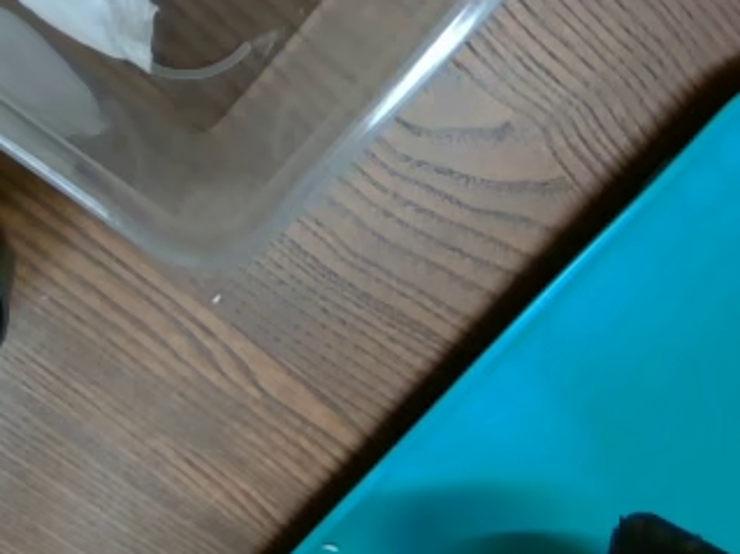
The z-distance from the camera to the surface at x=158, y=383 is 28.0cm.
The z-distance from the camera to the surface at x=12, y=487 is 28.3cm.
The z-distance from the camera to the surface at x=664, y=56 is 27.4cm.
